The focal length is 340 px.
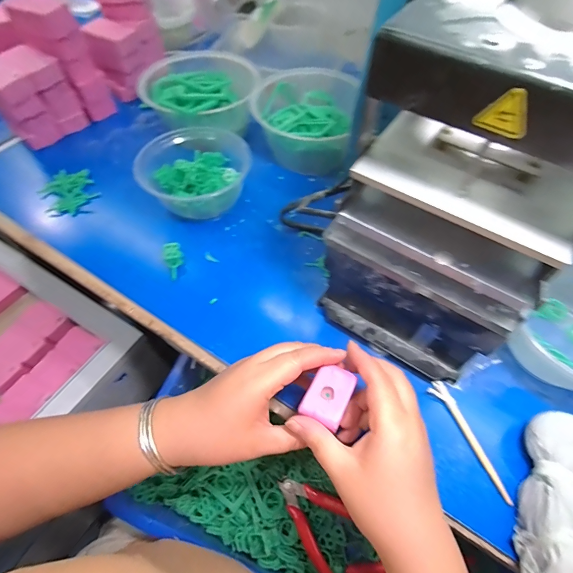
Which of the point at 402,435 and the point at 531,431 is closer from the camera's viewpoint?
the point at 402,435

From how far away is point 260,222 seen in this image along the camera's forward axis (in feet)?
1.486

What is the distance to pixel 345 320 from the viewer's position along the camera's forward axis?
34.9 centimetres

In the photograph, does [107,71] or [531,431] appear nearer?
[531,431]

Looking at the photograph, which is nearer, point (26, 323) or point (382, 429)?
point (382, 429)

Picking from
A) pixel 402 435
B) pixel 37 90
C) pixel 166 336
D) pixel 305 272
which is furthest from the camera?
pixel 37 90

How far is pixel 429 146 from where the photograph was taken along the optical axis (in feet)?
0.750

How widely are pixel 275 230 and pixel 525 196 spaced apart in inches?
11.35

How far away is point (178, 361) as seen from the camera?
0.414 m

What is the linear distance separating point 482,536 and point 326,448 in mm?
156

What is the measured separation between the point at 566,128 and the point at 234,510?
0.438m

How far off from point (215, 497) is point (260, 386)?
9.28 inches

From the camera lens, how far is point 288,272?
0.420m

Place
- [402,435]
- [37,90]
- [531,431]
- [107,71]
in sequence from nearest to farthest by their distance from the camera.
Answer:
[402,435]
[531,431]
[37,90]
[107,71]

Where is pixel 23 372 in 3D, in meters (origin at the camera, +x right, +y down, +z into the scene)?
(-0.387, 0.128, 0.522)

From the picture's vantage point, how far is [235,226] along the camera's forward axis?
1.472 ft

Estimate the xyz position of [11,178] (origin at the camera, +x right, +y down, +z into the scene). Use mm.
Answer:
(-463, -181, 607)

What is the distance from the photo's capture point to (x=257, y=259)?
0.445 metres

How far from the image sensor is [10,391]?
1.665ft

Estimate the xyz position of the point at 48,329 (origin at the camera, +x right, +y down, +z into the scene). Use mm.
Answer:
(-372, 69, 555)

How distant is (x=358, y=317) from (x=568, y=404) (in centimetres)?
21.5

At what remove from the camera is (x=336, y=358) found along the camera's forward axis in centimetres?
26.5

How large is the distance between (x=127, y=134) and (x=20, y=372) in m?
0.394
